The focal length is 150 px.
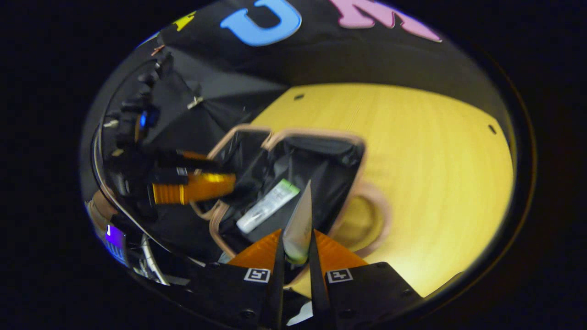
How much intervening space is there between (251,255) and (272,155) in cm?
29.5

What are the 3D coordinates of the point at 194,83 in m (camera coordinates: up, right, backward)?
(0.542, -0.556, -0.532)

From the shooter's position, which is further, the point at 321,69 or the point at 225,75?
the point at 225,75

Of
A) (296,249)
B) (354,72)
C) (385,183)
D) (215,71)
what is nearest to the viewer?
(296,249)

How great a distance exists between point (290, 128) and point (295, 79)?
36.8cm

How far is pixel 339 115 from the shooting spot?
1.465 ft

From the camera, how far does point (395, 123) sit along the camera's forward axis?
1.087 ft

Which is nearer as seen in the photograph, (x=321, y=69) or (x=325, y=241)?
(x=325, y=241)

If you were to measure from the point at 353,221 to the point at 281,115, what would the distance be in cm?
55.2

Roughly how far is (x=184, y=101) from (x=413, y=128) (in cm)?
100.1

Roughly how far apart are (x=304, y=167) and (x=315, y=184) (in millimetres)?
57

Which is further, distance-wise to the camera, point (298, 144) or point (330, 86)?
point (330, 86)

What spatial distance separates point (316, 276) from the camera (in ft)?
0.202

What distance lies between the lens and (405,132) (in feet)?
0.991

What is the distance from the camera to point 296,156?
0.341 meters

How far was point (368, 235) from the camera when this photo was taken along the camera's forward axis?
0.208 m

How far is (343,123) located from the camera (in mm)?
416

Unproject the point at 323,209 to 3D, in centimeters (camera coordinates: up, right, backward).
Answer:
(-7.8, 4.9, -23.6)

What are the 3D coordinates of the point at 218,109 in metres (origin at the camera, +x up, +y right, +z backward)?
(0.398, -0.446, -0.711)

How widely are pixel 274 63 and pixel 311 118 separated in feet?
1.269

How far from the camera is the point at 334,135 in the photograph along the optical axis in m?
0.263

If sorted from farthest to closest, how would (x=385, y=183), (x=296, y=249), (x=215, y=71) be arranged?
(x=215, y=71) → (x=385, y=183) → (x=296, y=249)

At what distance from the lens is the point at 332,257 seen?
3.26 inches
